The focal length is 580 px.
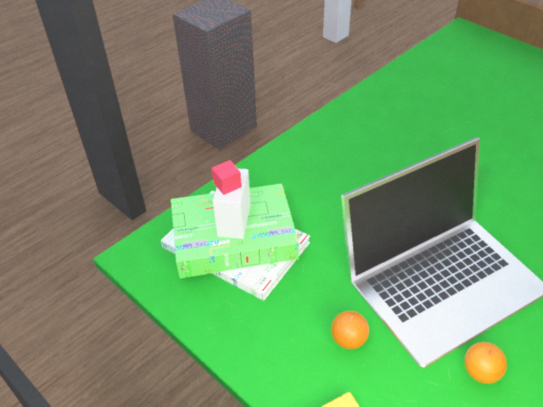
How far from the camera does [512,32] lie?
1731mm

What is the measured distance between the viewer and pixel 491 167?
1328mm

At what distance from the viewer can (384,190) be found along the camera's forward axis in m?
1.030

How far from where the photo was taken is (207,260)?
42.34 inches

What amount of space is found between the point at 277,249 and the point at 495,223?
1.576ft

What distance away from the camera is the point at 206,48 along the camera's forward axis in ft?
7.537

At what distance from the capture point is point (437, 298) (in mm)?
1059

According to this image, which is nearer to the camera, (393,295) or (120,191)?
(393,295)

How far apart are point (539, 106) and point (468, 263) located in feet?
2.027

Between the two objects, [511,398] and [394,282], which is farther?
[394,282]

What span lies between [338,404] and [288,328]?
6.94 inches

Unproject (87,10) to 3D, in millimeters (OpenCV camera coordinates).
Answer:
(-550, -578, 1755)

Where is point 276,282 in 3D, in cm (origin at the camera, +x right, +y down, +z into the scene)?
(0.9, 15.2, 110.8)

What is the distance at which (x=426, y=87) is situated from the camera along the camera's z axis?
1560 mm

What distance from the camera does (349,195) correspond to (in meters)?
0.996

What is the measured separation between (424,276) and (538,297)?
210 mm

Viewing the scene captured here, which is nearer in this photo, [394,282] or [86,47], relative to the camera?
[394,282]
